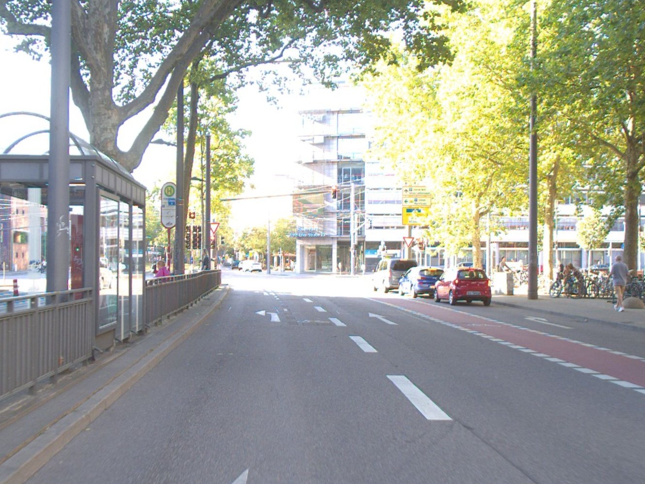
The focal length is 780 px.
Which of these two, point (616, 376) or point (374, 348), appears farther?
point (374, 348)

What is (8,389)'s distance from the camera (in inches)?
270

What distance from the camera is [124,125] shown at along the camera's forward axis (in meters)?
16.4

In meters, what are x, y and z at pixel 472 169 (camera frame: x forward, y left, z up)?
(40.95, -7.75, 3.56)

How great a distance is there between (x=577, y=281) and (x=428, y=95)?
1908 centimetres

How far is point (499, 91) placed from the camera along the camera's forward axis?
3963 cm

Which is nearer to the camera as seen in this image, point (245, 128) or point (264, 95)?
point (264, 95)

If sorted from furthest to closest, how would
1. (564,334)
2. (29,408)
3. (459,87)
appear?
(459,87), (564,334), (29,408)

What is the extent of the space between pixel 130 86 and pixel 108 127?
12.7 metres

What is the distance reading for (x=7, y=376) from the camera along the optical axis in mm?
6818

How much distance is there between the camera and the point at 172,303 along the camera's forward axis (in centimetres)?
1848

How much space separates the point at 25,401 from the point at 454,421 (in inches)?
165

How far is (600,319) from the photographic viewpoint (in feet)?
77.7

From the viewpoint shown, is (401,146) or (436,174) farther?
(401,146)

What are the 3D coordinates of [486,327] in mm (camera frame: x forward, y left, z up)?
(20526, -4258, -2131)

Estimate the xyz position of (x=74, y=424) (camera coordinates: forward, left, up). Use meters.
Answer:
(6.74, 2.16, -1.51)

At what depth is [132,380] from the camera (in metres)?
9.45

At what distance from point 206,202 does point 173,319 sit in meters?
23.8

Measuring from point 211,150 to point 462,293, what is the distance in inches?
642

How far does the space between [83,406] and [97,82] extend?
9619mm

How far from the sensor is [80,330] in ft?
31.0

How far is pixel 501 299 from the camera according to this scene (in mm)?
34100

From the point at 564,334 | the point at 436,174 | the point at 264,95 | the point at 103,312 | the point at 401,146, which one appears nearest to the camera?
the point at 103,312
